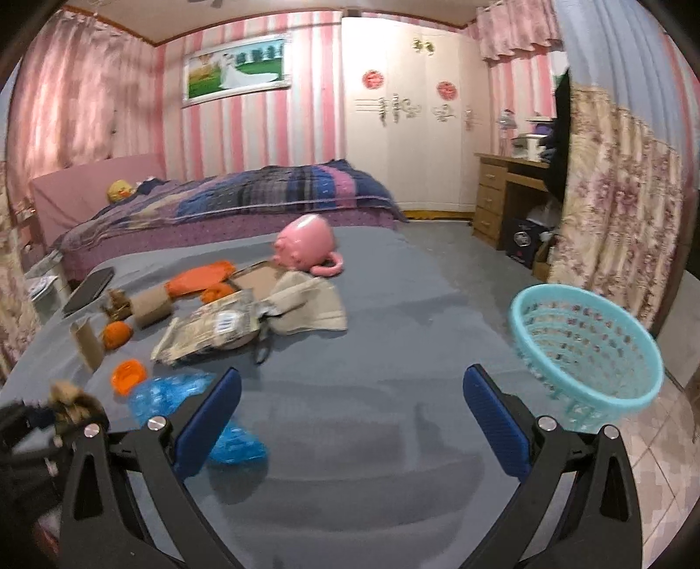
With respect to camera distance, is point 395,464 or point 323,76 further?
point 323,76

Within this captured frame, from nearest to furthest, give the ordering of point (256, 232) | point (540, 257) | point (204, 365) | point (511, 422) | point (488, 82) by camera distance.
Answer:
point (511, 422), point (204, 365), point (256, 232), point (540, 257), point (488, 82)

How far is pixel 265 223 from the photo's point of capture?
1118 mm

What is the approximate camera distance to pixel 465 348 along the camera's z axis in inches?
9.43

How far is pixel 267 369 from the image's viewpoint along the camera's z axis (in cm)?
22.4

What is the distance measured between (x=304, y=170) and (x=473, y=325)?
1688 millimetres

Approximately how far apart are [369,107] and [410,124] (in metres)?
0.425

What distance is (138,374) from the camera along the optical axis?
19.4 cm

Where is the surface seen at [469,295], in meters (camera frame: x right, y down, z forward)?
(0.625, 0.058, 1.316)

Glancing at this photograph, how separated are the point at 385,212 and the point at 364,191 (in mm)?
133

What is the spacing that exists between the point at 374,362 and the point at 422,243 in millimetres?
1891

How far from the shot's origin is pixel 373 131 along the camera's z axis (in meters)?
2.212

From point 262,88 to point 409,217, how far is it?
2209 mm

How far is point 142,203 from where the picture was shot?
1388 mm

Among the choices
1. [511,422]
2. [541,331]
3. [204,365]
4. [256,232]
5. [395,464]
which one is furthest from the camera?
[256,232]

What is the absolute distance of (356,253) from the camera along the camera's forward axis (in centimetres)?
44.1

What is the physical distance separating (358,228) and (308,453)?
17.60 inches

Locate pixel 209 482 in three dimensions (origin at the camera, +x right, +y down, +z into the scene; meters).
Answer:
(-0.093, 0.131, 0.124)

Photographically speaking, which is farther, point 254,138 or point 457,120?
point 254,138

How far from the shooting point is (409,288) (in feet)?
1.102

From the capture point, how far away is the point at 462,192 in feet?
8.402

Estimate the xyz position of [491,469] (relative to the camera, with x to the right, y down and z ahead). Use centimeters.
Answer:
(9.5, 12.3, 13.0)

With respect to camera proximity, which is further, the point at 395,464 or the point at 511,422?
the point at 395,464
